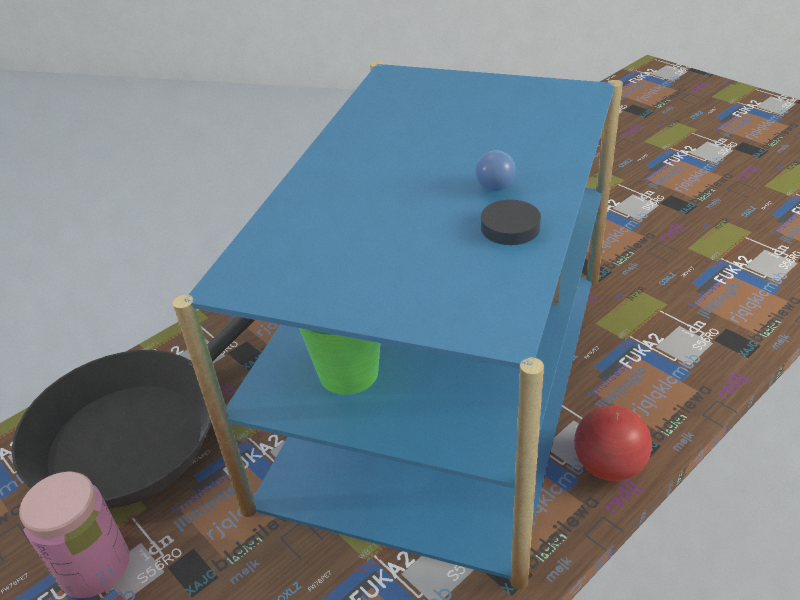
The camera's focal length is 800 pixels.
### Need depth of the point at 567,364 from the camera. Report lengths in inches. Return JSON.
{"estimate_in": 40.6}

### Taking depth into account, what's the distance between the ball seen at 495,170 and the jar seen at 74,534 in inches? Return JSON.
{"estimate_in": 21.1}

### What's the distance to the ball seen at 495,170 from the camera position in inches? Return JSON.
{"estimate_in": 30.4}

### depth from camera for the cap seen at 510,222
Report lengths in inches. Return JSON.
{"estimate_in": 28.9}

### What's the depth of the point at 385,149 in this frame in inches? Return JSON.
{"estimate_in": 34.6}

